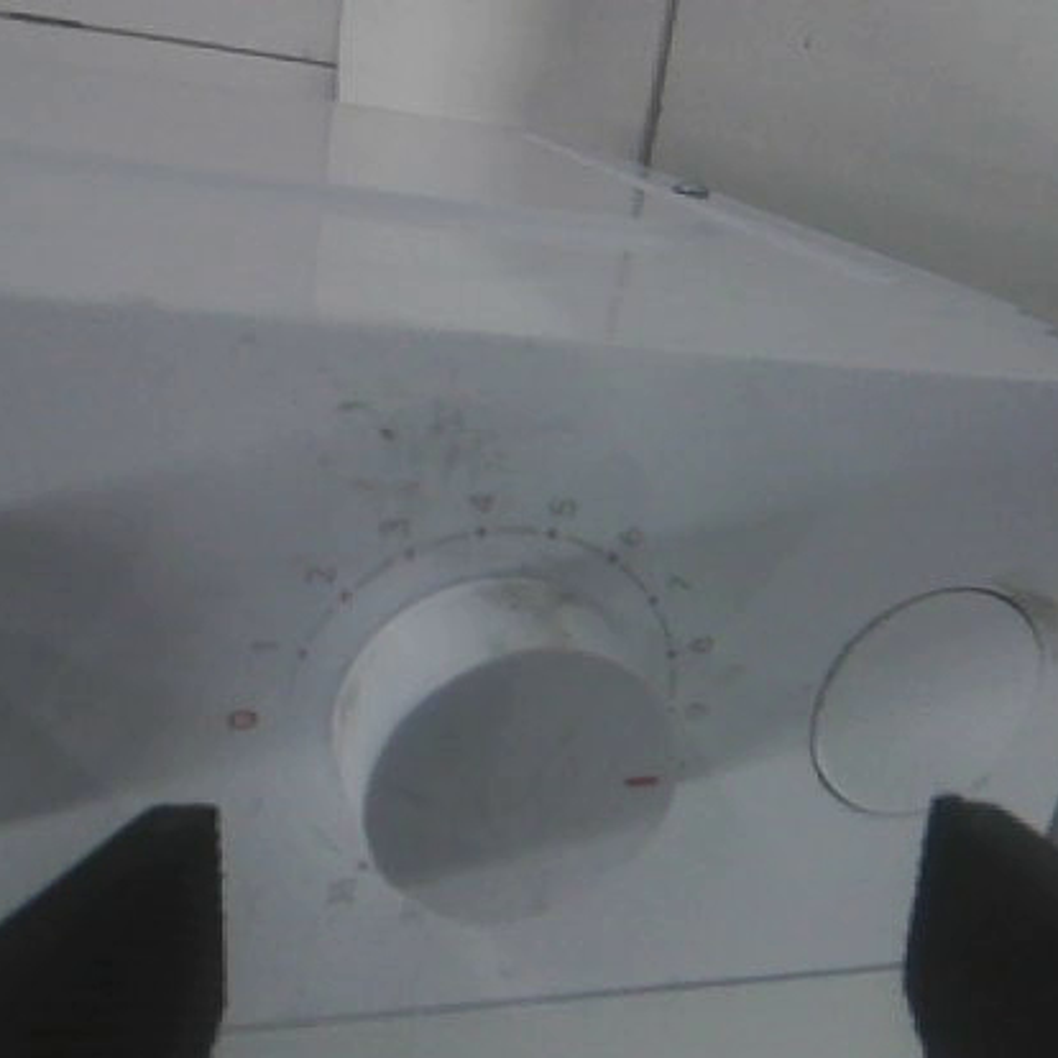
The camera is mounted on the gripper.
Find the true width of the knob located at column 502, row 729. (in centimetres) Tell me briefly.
About 3.5 cm across.
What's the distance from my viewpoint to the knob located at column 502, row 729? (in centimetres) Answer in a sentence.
I'd estimate 14.0 cm.
